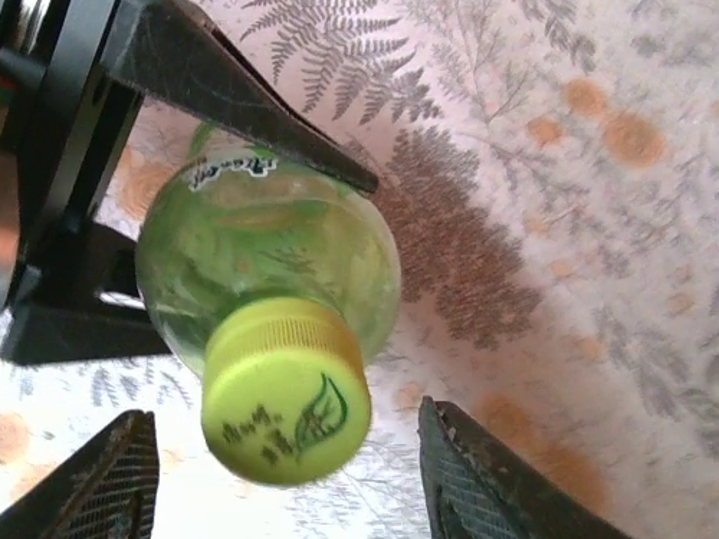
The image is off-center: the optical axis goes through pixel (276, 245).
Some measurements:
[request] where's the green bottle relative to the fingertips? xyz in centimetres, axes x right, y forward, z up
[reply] [-0.3, 1.6, 2.9]
